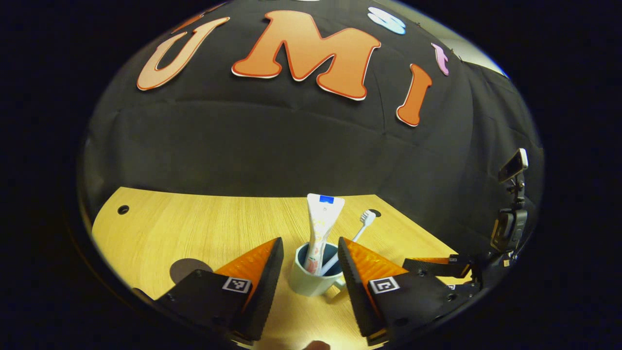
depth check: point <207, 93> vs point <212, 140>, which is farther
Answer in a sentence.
I'd go with point <212, 140>.
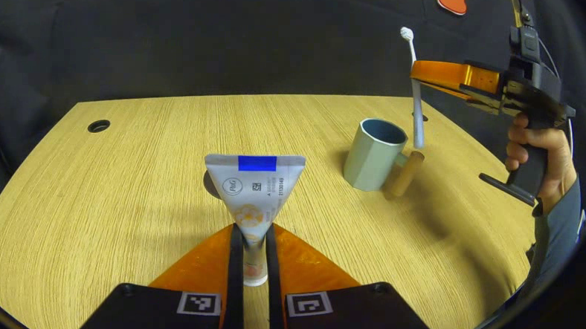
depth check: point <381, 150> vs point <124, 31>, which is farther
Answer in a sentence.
I'd go with point <124, 31>.
